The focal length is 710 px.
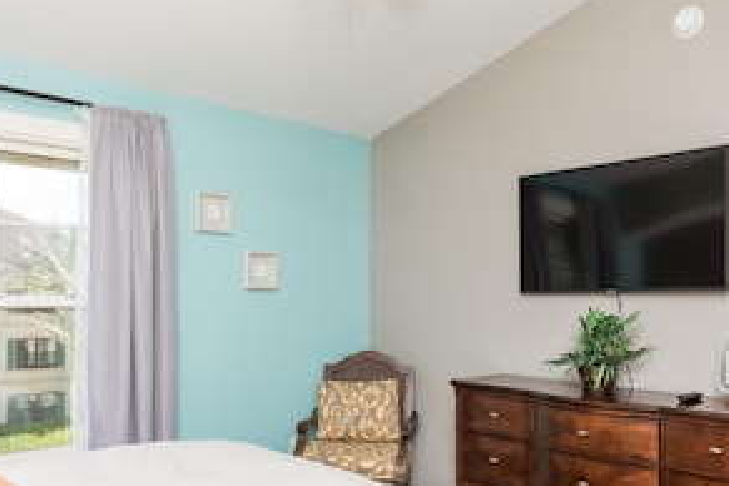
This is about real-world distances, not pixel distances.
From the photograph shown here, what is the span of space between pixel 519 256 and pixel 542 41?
1171 mm

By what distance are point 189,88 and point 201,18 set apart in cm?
58

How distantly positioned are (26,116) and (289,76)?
1.34 m

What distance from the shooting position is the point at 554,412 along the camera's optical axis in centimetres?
315

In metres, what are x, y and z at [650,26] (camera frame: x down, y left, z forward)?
(-1.03, -1.38, 3.45)

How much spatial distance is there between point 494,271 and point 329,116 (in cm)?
142

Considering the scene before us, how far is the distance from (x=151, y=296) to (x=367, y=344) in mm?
1637

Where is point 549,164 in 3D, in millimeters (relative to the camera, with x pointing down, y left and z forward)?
(-412, -1002, 3827)

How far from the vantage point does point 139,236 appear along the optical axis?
3658 mm

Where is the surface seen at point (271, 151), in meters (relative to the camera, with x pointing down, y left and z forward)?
(-0.53, 0.55, 4.36)

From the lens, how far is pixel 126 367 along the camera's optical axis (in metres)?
3.55

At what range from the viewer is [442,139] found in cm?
442

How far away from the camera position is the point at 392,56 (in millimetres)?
3980

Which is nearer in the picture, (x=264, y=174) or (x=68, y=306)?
(x=68, y=306)

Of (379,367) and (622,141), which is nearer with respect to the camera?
(622,141)

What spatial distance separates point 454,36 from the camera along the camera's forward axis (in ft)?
12.8

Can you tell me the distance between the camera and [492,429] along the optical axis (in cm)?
348

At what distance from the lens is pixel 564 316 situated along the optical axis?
368 cm

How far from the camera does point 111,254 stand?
358 centimetres

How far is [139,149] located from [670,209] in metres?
2.62

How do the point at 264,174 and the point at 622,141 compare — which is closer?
the point at 622,141
